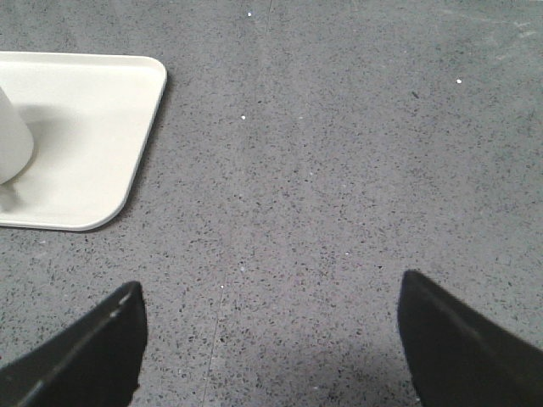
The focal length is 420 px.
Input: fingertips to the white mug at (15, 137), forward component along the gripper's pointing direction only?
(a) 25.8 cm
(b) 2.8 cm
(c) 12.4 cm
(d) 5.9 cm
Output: a
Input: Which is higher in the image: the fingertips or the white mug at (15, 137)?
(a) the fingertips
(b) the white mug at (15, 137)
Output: b
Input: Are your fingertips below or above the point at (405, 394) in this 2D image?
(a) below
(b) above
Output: b
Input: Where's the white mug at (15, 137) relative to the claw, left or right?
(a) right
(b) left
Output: b
